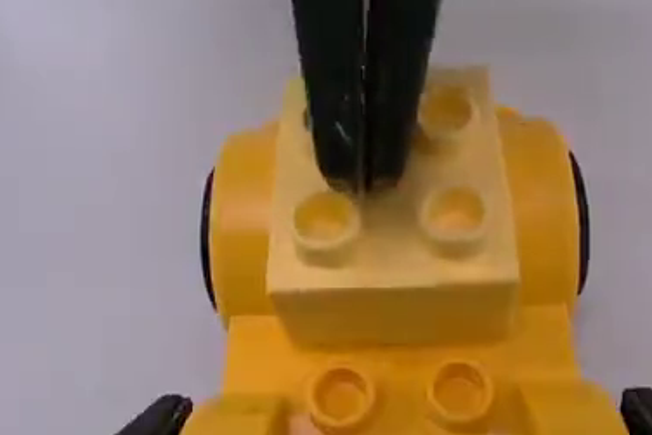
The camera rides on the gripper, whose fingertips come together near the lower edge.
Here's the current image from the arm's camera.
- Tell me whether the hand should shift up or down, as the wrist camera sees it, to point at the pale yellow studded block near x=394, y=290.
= up
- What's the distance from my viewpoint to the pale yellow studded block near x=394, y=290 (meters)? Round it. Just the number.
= 0.09
